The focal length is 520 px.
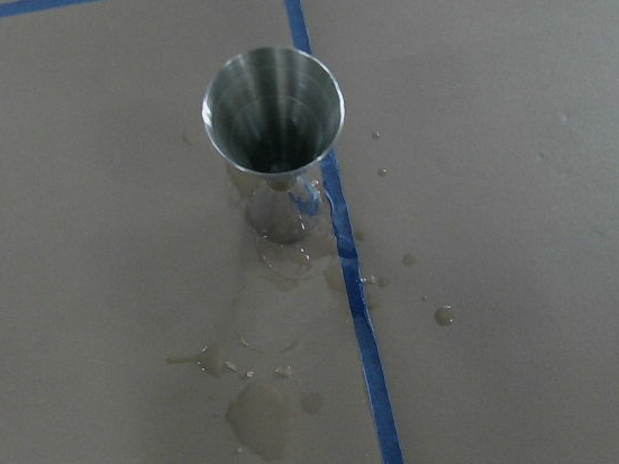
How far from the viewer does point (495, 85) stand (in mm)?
311

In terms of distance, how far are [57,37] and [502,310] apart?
305 millimetres

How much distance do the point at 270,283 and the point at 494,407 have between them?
132 mm

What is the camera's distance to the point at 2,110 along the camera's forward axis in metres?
0.305

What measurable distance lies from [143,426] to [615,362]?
24.6 centimetres

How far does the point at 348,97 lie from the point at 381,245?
9.1 cm

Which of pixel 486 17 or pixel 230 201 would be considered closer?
pixel 230 201

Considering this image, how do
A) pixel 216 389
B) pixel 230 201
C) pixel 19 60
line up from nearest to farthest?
pixel 216 389
pixel 230 201
pixel 19 60

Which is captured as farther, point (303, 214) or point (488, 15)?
point (488, 15)

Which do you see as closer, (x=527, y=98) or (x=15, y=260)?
(x=15, y=260)

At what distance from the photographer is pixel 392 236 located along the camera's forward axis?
289 mm

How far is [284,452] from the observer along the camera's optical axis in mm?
263

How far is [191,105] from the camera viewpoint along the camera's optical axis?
30.7cm

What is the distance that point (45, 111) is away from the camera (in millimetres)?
305

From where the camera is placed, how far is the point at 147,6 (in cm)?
32.2

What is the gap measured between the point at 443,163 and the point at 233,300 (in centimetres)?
14.1

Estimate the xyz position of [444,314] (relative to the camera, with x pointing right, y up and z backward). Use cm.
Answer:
(7.2, -4.4, -27.9)

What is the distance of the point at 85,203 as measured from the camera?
292 millimetres

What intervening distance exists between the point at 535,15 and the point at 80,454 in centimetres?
35.9

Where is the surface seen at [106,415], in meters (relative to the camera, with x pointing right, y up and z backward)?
(-0.104, -0.094, -0.266)

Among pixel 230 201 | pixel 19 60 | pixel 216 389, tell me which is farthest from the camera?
pixel 19 60

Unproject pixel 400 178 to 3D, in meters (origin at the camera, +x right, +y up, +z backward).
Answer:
(0.052, 0.031, -0.297)

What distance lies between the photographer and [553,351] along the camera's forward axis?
27.5 centimetres
